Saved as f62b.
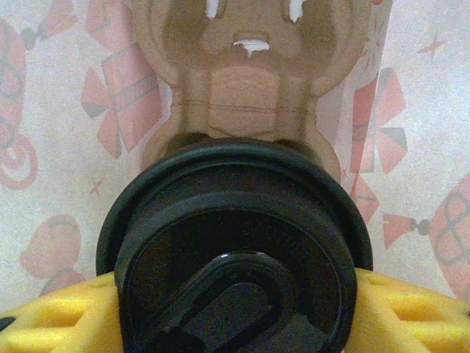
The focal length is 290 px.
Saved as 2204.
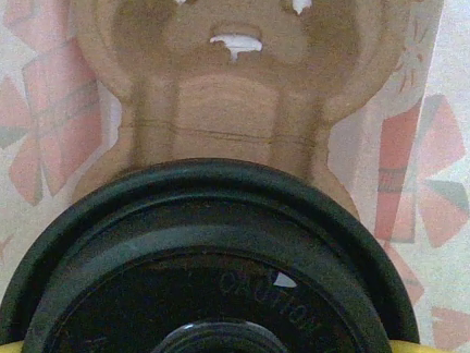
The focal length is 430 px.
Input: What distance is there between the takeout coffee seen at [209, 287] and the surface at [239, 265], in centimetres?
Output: 0.7
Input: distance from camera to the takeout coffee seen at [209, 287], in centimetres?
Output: 7.4
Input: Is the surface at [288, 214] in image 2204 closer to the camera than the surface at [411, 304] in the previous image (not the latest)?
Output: No.
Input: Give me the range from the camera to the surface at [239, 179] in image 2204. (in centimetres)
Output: 9.0
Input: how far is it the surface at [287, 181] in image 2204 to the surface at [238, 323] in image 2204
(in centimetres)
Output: 3.2
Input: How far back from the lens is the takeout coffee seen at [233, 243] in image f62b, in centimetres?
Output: 7.4
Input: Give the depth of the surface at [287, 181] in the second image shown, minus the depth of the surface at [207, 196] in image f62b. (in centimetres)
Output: 2.1
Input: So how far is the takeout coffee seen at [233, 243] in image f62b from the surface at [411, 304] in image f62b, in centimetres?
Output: 4.6
